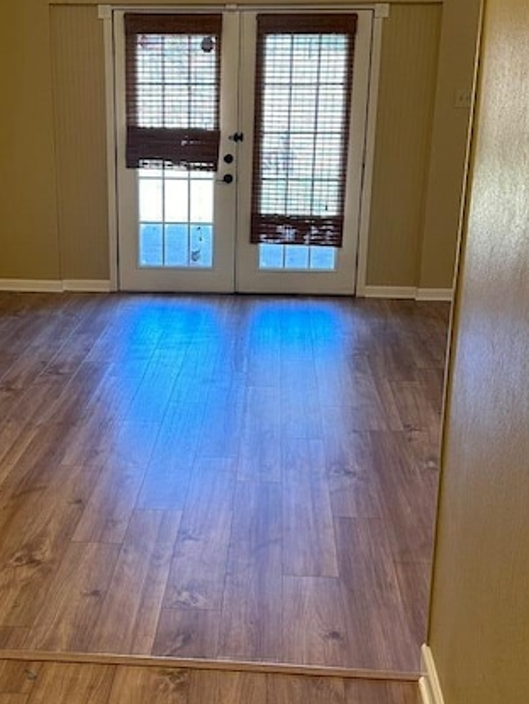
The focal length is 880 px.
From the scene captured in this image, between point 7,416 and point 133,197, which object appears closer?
point 7,416

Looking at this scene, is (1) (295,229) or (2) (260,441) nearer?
(2) (260,441)

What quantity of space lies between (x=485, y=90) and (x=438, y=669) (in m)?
1.31

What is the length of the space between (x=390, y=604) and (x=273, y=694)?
0.57m

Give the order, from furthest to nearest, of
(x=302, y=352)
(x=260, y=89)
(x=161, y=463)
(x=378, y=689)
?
(x=260, y=89), (x=302, y=352), (x=161, y=463), (x=378, y=689)

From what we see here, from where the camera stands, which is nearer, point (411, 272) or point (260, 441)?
point (260, 441)

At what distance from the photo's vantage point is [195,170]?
6482mm

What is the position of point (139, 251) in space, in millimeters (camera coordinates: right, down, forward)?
(-959, -761, 6678)

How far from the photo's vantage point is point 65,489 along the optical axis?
331 cm

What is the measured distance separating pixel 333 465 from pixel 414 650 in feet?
4.28

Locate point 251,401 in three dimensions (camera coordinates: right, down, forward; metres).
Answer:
(-0.07, 0.25, 4.38)

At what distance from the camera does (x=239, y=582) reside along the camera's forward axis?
106 inches

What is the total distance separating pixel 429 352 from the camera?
5.36 m

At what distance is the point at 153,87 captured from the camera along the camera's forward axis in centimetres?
635

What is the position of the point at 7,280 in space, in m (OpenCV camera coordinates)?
(-2.01, -0.55, 6.73)

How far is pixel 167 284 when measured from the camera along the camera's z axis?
22.1 ft

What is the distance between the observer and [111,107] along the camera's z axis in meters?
6.37

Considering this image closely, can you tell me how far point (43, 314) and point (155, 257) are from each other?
3.57ft

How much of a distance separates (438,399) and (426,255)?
2.33m

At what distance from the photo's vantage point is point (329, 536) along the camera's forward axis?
3019mm

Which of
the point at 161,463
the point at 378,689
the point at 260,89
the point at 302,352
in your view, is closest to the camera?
the point at 378,689

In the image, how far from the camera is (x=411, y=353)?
5313 millimetres

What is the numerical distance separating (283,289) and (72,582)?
4.32 metres
